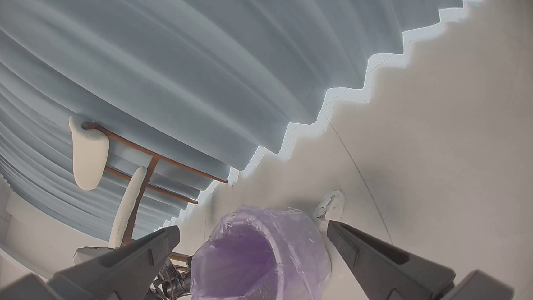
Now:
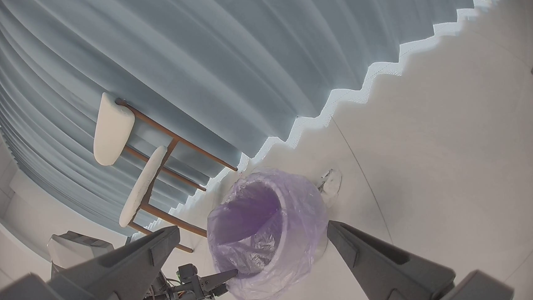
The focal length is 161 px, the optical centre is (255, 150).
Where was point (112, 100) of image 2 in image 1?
[78, 126]
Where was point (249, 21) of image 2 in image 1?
[219, 14]
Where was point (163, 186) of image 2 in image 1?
[152, 203]
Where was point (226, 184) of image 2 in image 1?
[218, 196]
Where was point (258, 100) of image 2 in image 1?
[240, 109]
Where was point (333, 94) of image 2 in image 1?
[329, 93]
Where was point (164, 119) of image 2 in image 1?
[139, 137]
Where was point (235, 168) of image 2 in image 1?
[225, 180]
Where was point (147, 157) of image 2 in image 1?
[129, 176]
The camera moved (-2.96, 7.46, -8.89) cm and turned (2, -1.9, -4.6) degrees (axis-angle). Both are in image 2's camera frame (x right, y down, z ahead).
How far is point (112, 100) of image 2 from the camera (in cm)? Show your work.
Same point in image 1: (78, 126)
Lens distortion: too large to triangulate
Depth ≈ 48.0 cm
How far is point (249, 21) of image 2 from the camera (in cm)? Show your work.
Same point in image 1: (219, 14)
Lens distortion: too large to triangulate
Depth ≈ 40.1 cm
